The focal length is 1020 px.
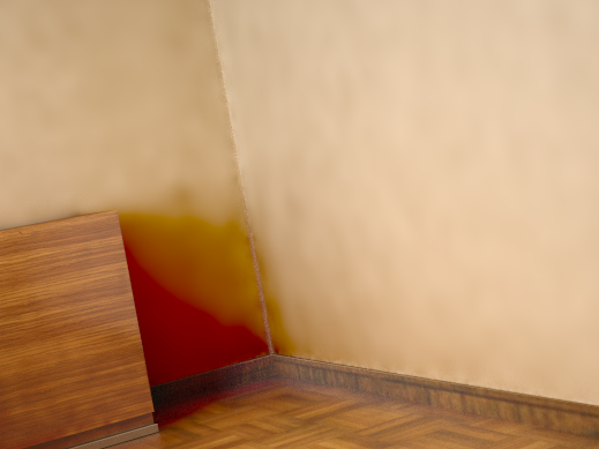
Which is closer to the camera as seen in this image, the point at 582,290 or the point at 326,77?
the point at 582,290

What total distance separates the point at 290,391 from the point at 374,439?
37.8 inches

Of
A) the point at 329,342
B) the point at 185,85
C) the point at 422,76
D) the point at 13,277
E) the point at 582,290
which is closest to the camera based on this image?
the point at 582,290

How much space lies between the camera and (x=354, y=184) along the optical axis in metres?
3.94

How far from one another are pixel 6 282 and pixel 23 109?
2.84ft

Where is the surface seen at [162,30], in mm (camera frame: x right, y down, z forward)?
(-619, -875, 4552)

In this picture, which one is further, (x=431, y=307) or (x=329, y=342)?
(x=329, y=342)

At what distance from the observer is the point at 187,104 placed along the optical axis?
181 inches

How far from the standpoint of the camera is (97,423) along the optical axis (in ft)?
12.7

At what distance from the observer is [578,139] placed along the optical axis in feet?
9.67

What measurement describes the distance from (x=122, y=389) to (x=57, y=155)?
106cm

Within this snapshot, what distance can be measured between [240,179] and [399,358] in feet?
4.17

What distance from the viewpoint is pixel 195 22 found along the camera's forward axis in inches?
182

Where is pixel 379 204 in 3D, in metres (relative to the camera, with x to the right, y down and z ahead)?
(0.29, -0.07, 3.83)

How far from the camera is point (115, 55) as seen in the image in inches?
175

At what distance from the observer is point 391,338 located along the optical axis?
12.8ft

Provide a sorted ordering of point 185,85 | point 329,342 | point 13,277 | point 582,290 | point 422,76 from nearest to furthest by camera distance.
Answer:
point 582,290 < point 422,76 < point 13,277 < point 329,342 < point 185,85

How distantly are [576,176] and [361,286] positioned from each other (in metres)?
1.24

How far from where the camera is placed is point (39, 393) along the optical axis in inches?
148

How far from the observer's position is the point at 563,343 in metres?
3.15

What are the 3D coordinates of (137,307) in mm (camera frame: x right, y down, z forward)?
(-711, 366, 4445)

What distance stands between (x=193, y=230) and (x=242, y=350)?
1.98 ft

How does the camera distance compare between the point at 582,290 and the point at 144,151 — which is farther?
the point at 144,151
